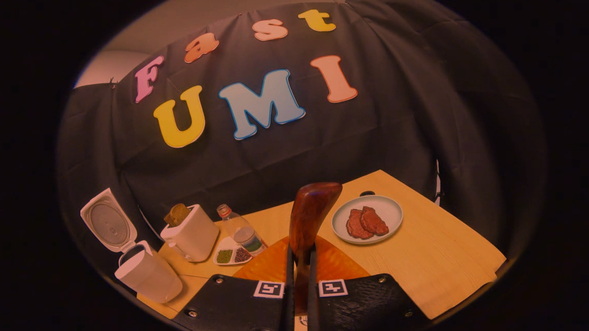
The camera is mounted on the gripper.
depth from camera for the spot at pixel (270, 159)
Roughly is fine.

810 mm

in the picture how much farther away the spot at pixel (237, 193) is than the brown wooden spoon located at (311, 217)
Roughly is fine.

742 mm

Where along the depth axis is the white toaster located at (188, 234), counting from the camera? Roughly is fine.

435 mm

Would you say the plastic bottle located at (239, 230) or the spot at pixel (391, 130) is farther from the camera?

the spot at pixel (391, 130)

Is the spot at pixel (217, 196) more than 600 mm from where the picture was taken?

yes

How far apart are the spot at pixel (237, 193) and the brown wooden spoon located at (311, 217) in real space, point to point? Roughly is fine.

816 mm

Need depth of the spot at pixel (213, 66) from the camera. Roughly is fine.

669 mm

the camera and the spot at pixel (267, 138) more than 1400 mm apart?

no

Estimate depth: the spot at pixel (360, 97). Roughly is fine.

754 mm

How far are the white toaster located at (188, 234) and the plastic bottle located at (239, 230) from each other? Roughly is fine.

266 mm

